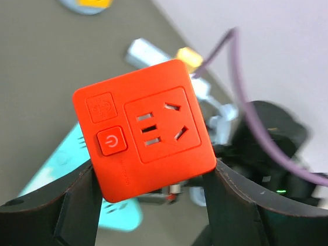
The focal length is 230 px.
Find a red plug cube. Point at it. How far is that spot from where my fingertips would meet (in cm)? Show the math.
Where the fingertips would meet: at (153, 160), depth ≈ 14.9 cm
Red plug cube: at (144, 136), depth ≈ 10.9 cm
Forward = object depth − fingertip depth = 10.9 − 14.9 = -4.0 cm
Right of the fingertips ≈ -0.5 cm
Down from the fingertips ≈ -1.6 cm
Total distance = √(forward² + right² + down²) = √((-4.0)² + (-0.5)² + (-1.6)²) = 4.3 cm
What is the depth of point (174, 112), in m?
0.11
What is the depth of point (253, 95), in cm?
55.2
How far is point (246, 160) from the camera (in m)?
0.26
